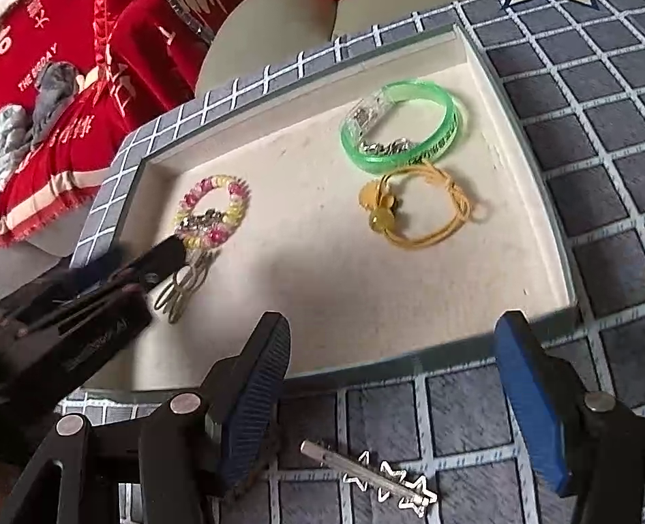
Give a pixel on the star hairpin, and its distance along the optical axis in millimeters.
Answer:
[384, 480], 161 millimeters

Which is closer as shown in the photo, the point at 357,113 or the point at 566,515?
the point at 566,515

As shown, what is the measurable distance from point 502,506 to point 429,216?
146 mm

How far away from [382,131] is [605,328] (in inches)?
7.17

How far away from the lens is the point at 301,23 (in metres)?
0.60

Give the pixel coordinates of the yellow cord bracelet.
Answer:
(418,210)

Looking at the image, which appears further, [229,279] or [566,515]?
[229,279]

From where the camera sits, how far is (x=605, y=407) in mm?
68

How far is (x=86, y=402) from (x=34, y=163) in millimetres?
1159

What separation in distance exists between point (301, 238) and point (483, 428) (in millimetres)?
147

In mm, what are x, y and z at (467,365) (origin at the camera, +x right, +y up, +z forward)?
(61, -46, 171)

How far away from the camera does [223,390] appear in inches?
3.53

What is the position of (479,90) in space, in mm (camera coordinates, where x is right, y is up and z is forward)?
(99, 110, 240)

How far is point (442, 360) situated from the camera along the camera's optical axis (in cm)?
16.4

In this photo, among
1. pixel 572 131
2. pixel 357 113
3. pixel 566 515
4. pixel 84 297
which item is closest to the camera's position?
pixel 566 515

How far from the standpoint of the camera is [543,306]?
0.536ft

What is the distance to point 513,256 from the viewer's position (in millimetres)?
182

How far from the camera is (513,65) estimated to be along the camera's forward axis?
0.789 ft

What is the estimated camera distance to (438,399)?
0.560ft
